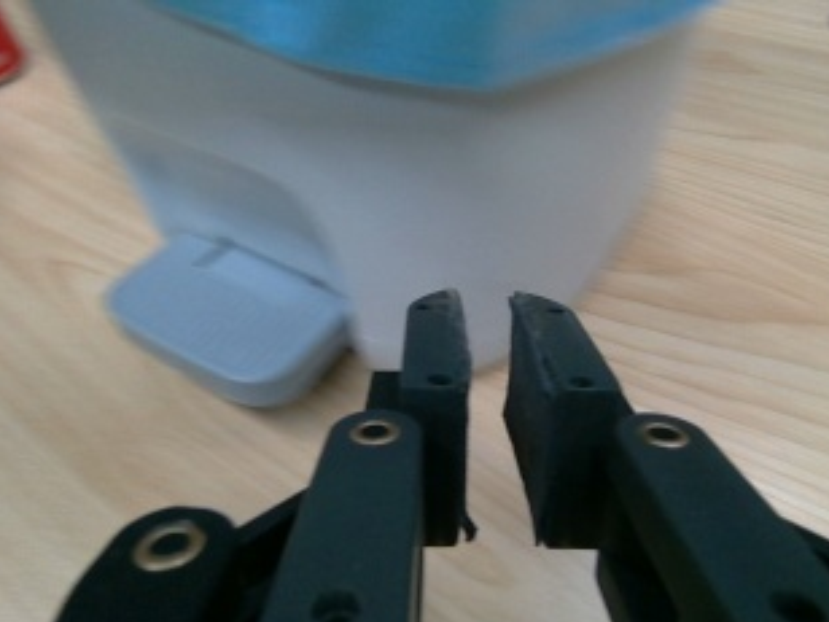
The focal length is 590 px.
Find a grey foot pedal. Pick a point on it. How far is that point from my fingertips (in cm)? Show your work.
Where the fingertips would meet: at (484, 356), depth ≈ 11.2 cm
Grey foot pedal: at (238, 321), depth ≈ 15.7 cm
Ahead = object depth - fingertip depth = 15.7 - 11.2 = 4.5 cm
Right of the fingertips ≈ -6.2 cm
Down from the fingertips ≈ -0.7 cm
Distance = √(ahead² + right² + down²) = √(4.5² + (-6.2)² + (-0.7)²) = 7.7 cm
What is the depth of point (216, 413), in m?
0.176
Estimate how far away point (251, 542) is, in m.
0.063
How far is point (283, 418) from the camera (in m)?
0.174
